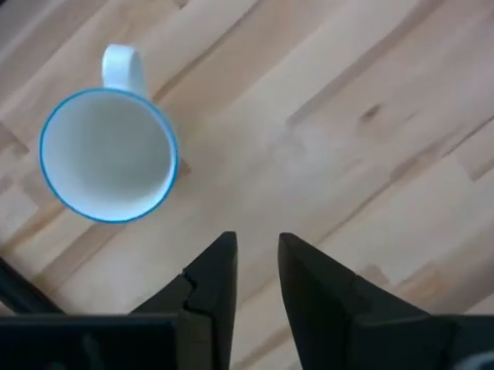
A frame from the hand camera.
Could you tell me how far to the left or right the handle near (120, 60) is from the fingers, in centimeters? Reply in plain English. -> The lateral offset of the handle near (120, 60) from the gripper fingertips is 7.8 cm left.
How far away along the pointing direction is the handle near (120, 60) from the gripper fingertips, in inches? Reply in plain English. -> The handle near (120, 60) lies ahead of the gripper tips, along the gripper axis, by 4.9 in.
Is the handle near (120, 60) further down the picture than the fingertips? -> No.
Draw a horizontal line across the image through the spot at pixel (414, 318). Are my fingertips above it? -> Yes.
